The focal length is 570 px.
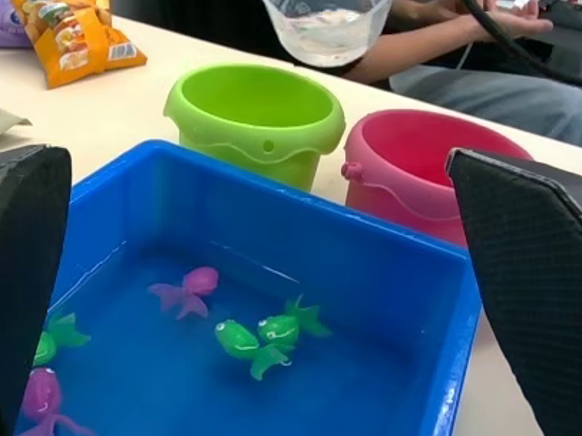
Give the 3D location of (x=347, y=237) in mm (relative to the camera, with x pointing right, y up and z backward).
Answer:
(27, -10, -286)

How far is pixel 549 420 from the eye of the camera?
7.6cm

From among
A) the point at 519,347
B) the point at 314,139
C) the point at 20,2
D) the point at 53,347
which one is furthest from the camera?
the point at 20,2

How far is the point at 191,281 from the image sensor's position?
0.317m

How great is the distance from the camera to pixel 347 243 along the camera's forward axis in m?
0.288

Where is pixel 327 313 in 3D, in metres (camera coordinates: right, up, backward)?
(0.019, -0.051, -0.309)

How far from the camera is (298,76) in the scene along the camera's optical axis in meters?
0.388

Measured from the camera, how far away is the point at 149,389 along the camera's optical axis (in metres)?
0.256

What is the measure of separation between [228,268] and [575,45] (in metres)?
0.995

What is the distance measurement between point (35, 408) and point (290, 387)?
0.115 meters

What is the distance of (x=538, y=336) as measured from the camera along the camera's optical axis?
7.8 cm

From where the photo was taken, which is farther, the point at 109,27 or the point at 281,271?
the point at 109,27

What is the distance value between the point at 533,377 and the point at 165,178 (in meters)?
0.265

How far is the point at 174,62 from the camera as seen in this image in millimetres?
664

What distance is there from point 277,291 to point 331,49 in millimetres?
168

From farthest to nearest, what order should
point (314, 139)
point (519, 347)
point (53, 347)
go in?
point (314, 139)
point (53, 347)
point (519, 347)

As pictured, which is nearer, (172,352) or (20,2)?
(172,352)

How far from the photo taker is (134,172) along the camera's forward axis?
0.984 feet

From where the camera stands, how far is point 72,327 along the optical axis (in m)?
0.276

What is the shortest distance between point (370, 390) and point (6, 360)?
0.234 metres

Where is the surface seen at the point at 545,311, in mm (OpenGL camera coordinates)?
(32, -12, -76)

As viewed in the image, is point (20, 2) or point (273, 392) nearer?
point (273, 392)

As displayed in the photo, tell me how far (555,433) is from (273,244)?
0.774 feet
